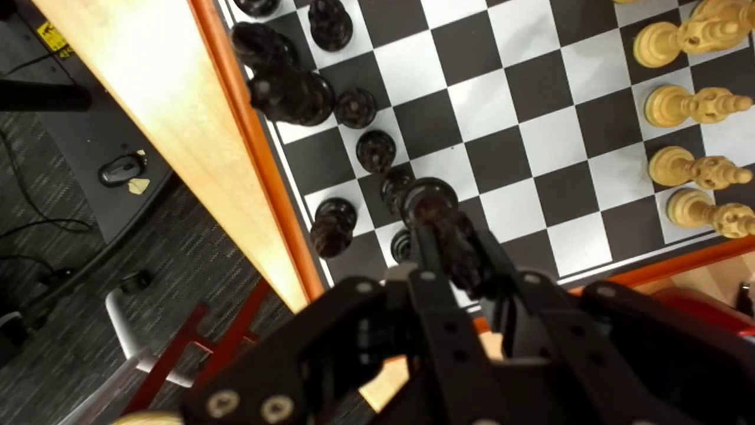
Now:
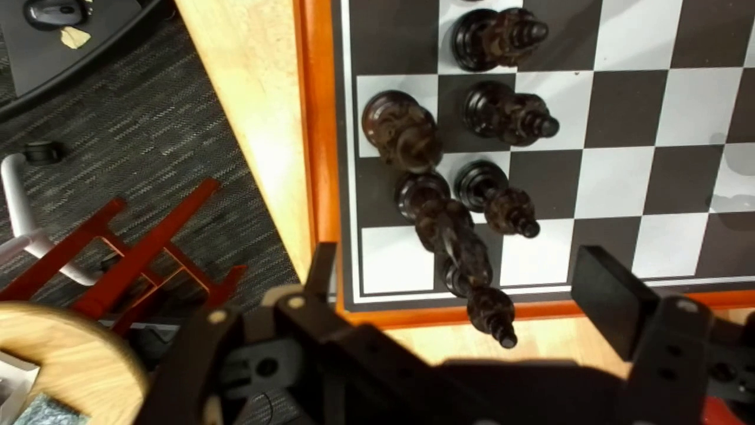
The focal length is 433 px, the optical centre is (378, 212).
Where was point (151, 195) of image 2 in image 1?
[226, 294]
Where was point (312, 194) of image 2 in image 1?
[301, 279]
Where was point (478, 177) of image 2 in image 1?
[405, 238]
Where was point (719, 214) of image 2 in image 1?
[609, 210]
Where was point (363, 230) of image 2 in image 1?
hidden
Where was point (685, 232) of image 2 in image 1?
[588, 231]
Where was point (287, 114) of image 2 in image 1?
[271, 230]
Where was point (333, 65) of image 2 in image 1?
[287, 194]
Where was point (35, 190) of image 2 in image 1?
[135, 315]
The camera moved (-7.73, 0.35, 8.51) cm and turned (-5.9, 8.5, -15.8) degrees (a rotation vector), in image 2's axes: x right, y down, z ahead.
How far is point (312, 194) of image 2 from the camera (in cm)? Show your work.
Match in image 1: (301, 279)
Lens distortion: small
Corrected for the turn = (301, 279) rotated by (5.9, -8.5, 15.8) degrees = (224, 203)
Parallax in x = 224 - 312 = -88 px
Pixels from centre = 224 - 378 = -154 px
Depth = (focal length · move right - pixels from centre · move ahead) / parallax = (433 · (-7.73) - (-154) · 8.51) / (-88) = (-3347.09 - (-1310.54)) / (-88) = -2036.55 / (-88) = 23.1 cm
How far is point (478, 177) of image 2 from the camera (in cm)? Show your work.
Match in image 1: (405, 238)
Lens distortion: small
Corrected for the turn = (405, 238) rotated by (5.9, -8.5, 15.8) degrees = (339, 191)
Parallax in x = 339 - 478 = -139 px
Pixels from centre = 339 - 378 = -39 px
Depth = (focal length · move right - pixels from centre · move ahead) / parallax = (433 · (-7.73) - (-39) · 8.51) / (-139) = (-3347.09 - (-331.89)) / (-139) = -3015.2 / (-139) = 21.7 cm
